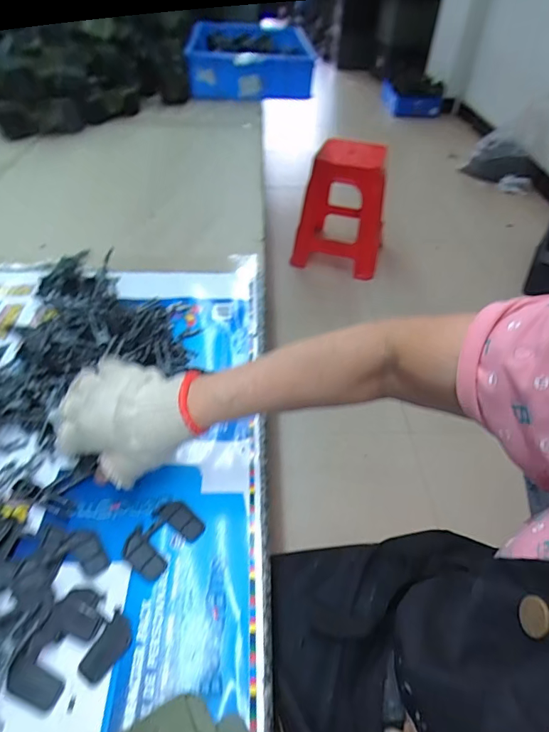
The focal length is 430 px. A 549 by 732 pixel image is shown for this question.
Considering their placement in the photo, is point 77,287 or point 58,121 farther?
point 58,121

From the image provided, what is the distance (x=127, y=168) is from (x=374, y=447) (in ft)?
3.06

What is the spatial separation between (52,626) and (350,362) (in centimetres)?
30.9

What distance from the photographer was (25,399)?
45.9 cm

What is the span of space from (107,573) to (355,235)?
203.7cm

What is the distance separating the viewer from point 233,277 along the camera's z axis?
68.1cm

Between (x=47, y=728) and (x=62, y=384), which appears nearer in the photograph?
(x=47, y=728)

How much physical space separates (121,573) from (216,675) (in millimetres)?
111

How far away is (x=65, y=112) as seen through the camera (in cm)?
104.1

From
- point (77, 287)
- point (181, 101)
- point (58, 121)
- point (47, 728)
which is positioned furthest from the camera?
point (181, 101)

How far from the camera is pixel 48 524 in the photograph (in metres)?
0.39

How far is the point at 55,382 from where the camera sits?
1.509ft

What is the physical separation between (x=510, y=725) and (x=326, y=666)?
0.31m

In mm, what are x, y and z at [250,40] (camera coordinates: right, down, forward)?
(-79, -1081, 1424)

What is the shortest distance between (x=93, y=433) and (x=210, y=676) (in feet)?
0.69

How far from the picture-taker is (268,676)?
322 millimetres

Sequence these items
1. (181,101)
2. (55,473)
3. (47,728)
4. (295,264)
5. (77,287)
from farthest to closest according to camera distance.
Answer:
(295,264)
(181,101)
(77,287)
(55,473)
(47,728)

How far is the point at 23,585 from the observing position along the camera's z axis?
34.6 cm

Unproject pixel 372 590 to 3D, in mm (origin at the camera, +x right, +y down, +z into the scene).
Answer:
(105, 241, 459)

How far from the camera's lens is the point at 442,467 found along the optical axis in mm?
1135

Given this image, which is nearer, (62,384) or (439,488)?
(62,384)

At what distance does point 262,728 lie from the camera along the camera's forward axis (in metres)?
0.30

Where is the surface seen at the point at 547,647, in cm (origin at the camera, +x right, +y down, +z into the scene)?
(10.8, 11.2, 17.0)
